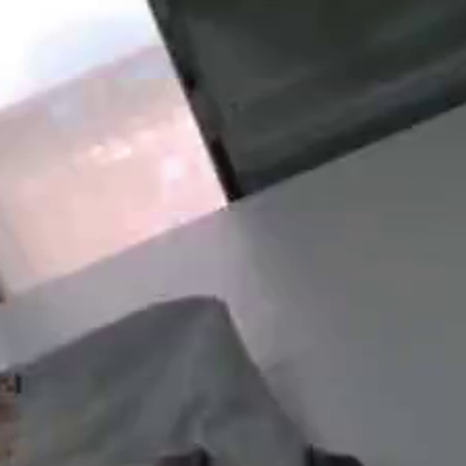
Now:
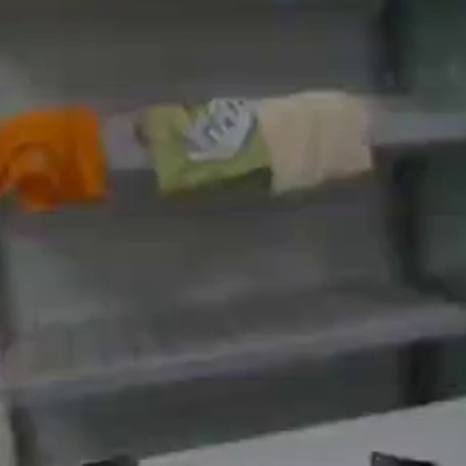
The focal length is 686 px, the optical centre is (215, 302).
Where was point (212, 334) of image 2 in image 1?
[428, 55]
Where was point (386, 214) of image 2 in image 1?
out of view
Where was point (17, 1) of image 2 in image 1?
out of view
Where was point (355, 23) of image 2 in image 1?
out of view
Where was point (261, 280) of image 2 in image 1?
out of view
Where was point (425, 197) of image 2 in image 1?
out of view
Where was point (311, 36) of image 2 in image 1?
out of view
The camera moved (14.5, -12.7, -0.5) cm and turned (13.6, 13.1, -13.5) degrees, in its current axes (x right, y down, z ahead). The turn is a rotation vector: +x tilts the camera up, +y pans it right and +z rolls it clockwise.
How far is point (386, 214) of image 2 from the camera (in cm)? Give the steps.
In image 1: out of view, so can't triangulate
Depth by eye ≈ 160.8 cm
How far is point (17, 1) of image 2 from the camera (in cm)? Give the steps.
In image 1: out of view, so can't triangulate
Depth by eye ≈ 130.3 cm
